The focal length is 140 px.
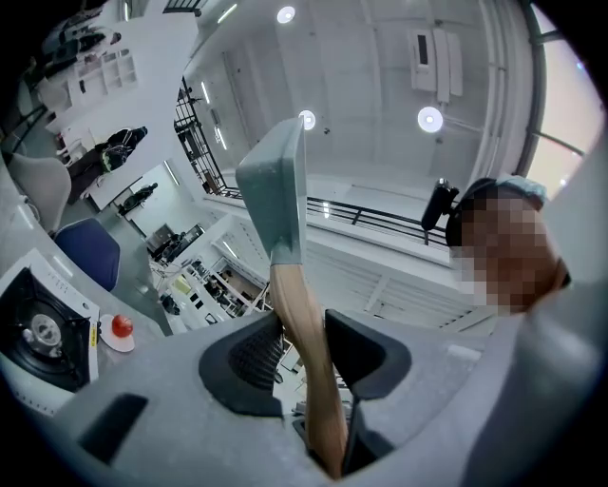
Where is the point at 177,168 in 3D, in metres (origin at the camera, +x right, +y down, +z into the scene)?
(-3.888, -2.173, 3.276)

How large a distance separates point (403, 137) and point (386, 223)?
2.62 metres

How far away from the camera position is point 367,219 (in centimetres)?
240.0

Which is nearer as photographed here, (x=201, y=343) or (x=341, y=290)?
(x=201, y=343)

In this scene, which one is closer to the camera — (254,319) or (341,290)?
(254,319)

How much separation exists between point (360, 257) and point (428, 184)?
3.69 meters

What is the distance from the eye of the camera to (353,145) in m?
3.52

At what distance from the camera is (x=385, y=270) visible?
155.9 cm

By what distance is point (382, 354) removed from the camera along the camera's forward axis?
4.7 cm

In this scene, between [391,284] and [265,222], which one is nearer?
[265,222]

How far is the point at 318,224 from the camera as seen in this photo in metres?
2.02

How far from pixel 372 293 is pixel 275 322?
2.73 meters

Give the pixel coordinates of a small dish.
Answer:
[118, 345]

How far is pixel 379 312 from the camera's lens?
2.81 metres

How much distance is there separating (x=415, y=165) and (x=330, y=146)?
2506 millimetres

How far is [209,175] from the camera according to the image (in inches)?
167.44

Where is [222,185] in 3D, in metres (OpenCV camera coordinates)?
(-3.051, -2.055, 4.793)

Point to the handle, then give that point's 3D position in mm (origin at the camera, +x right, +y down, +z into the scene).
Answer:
(304, 333), at (0, 59, 81)

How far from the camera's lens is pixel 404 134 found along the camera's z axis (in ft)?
8.80
